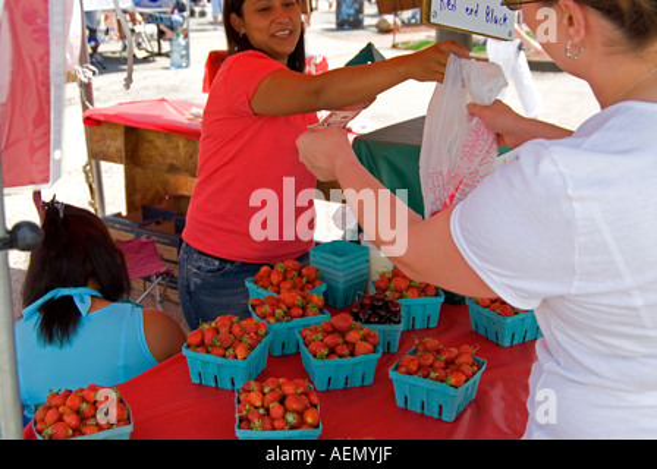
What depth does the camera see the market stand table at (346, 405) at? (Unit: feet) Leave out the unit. 6.1
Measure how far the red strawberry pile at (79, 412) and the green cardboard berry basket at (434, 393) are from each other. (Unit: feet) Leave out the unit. 1.9
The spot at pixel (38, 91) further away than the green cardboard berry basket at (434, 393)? no
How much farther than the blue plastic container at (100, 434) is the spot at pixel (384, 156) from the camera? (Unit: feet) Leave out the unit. 3.1
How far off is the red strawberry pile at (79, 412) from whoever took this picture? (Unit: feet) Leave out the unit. 5.5
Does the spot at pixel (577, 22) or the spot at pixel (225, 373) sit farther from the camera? spot at pixel (225, 373)
